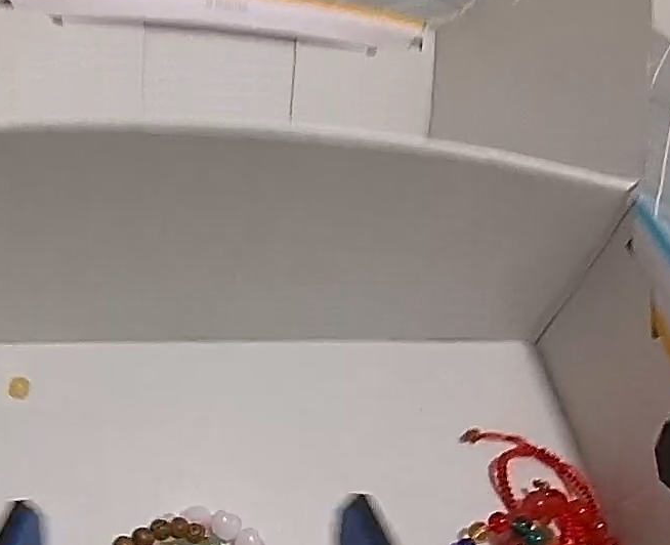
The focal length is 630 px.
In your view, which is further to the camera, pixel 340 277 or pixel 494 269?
pixel 494 269

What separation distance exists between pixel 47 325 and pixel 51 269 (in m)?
0.036

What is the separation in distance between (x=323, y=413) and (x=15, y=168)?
17.4 centimetres

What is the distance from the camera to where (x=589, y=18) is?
335mm

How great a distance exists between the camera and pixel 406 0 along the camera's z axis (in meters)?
0.857

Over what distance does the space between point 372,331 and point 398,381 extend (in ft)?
0.095

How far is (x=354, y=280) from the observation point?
295 mm

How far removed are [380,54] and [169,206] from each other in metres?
0.305

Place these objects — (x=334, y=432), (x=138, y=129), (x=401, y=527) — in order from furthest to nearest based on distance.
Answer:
(x=334, y=432), (x=401, y=527), (x=138, y=129)

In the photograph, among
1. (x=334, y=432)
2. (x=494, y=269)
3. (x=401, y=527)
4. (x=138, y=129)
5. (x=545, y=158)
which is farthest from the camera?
(x=545, y=158)

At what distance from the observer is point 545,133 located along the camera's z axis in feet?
1.217

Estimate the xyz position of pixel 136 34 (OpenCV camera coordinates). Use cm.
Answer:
(-13.0, -17.2, 40.8)

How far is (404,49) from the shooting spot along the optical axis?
19.25 inches

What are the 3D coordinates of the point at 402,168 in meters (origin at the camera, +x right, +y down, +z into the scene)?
(0.028, -0.042, 0.255)

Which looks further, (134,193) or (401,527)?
(401,527)

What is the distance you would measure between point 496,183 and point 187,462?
181 millimetres

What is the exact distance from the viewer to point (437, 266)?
0.996 feet

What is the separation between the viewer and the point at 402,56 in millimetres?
489

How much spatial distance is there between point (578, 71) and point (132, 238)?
27.2 cm

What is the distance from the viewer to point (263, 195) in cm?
24.6

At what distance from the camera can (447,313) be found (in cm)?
33.3

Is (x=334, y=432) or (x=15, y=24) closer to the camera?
(x=334, y=432)

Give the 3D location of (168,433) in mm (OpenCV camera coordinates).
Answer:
(-71, 69, 258)
